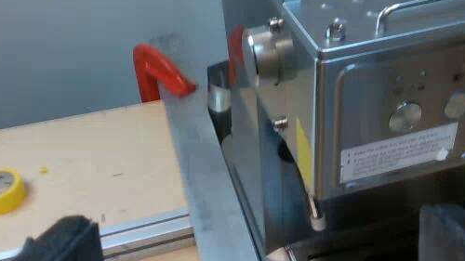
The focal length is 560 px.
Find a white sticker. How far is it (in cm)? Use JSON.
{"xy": [398, 153], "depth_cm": 30.4}
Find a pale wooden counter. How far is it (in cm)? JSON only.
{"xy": [73, 160], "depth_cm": 70.1}
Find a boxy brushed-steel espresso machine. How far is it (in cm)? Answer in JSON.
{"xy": [380, 11], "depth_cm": 26.4}
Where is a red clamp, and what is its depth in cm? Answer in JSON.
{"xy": [161, 71], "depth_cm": 72.4}
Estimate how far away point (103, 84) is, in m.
0.962
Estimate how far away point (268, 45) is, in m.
0.312
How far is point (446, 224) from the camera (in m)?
0.105
